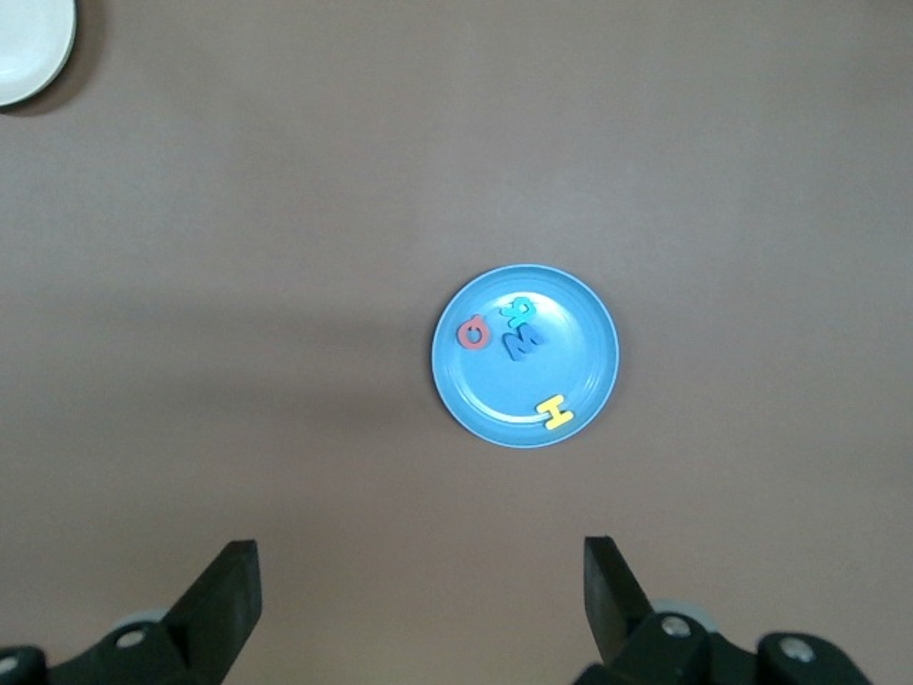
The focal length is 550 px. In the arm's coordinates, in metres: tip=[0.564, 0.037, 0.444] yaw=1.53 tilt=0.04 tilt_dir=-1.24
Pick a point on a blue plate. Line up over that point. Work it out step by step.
Blue plate: pixel (524, 348)
Going straight down, the gripper lands at: (459, 348)
Error right in the picture ≈ 0.070 m
Error up in the picture ≈ -0.002 m
Picture right, in the arm's axes = (cos(yaw), sin(yaw)) = (cos(1.53), sin(1.53)) = (0.041, 0.999)
Picture up, in the arm's axes = (-sin(yaw), cos(yaw)) = (-0.999, 0.041)
Move = error right * picture right + error up * picture up = 0.070 * (0.041, 0.999) + (-0.002) * (-0.999, 0.041) = (0.005, 0.070) m
New position = tip + move = (0.564, 0.037) + (0.005, 0.070) = (0.569, 0.107) m
Distance to move = sqrt(0.005^2 + 0.070^2) = 0.070 m
Already lined up (within 0.02 m)? 0.070 >= 0.02, so no
